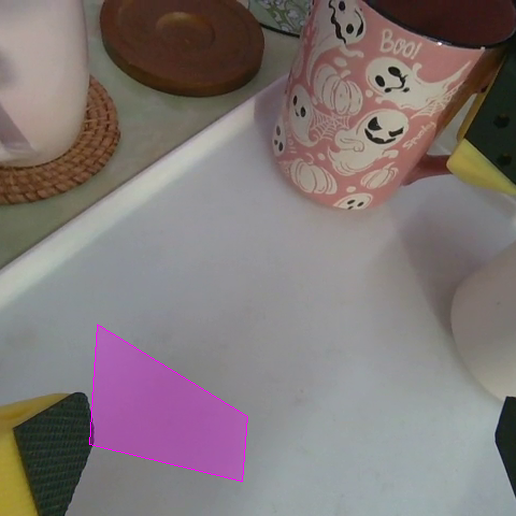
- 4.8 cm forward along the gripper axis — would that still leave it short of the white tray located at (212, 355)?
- Yes
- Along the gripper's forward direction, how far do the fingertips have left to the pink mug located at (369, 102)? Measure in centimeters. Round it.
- Approx. 12 cm
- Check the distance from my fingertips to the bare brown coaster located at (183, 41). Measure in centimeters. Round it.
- Approx. 27 cm
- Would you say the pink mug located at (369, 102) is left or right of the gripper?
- Right
